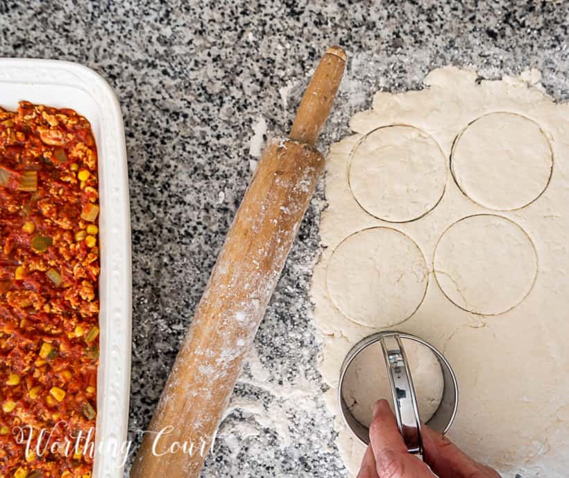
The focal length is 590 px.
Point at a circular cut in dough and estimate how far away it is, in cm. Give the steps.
Location: (377, 277)
Edge pixels: (329, 293), (425, 261)
Size in the image = sqrt((425 - 329)^2 + (293 - 261)^2) = 101 px
True size: about 6.7 cm
Depth = focal length * true size / size in the image = 590 * 6.7 / 101 = 39.1 cm
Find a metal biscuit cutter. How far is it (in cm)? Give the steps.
Location: (403, 391)
Edge pixels: (360, 341), (442, 433)
Size in the image = sqrt((442 - 360)^2 + (433 - 341)^2) = 123 px
True size: about 7.5 cm
Depth = focal length * true size / size in the image = 590 * 7.5 / 123 = 36.0 cm
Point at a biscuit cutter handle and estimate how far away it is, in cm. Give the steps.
Location: (403, 392)
Edge pixels: (391, 335), (417, 453)
Size in the image = sqrt((417 - 391)^2 + (453 - 335)^2) = 121 px
True size: about 7.0 cm
Depth = focal length * true size / size in the image = 590 * 7.0 / 121 = 34.1 cm
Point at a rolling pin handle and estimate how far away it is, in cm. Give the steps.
Location: (319, 96)
Edge pixels: (300, 142), (339, 46)
Size in the image = sqrt((339 - 300)^2 + (142 - 46)^2) = 104 px
True size: about 6.2 cm
Depth = focal length * true size / size in the image = 590 * 6.2 / 104 = 35.2 cm
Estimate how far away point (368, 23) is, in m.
0.398
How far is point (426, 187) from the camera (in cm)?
39.2
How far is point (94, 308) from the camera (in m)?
0.369
